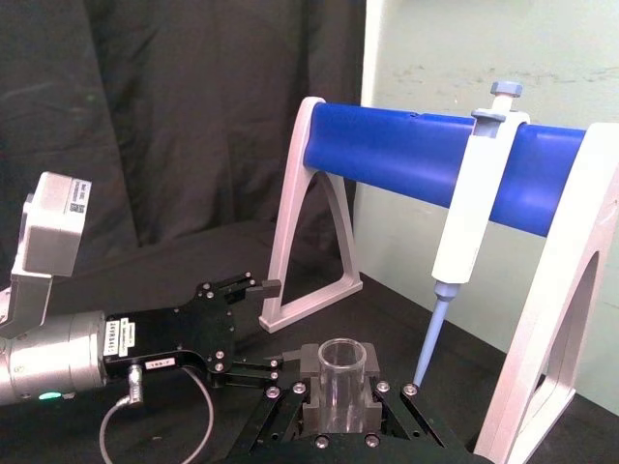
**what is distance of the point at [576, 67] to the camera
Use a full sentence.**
Seen from the camera, the point at [576, 67] lies at a depth of 545 mm.

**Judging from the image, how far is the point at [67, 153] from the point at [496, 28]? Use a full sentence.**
The segment joining the point at [67, 153] and the point at [496, 28] has a length of 714 mm.

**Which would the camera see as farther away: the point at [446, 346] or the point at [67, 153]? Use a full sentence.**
Of the pair the point at [446, 346] and the point at [67, 153], the one farther out is the point at [67, 153].

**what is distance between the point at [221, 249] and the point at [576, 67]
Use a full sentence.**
Taking depth into account, the point at [221, 249] and the point at [576, 67] are 628 mm apart.

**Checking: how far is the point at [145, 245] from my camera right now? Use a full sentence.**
In this image, the depth of the point at [145, 245] is roughly 727 mm.

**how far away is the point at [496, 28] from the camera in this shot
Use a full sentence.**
From the viewpoint of this photo, the point at [496, 28] is 614 mm away.

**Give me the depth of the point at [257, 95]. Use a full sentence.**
Along the camera's viewing axis, the point at [257, 95] is 718 mm out.

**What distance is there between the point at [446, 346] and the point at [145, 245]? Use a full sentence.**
The segment joining the point at [446, 346] and the point at [145, 245] has a length of 560 mm.

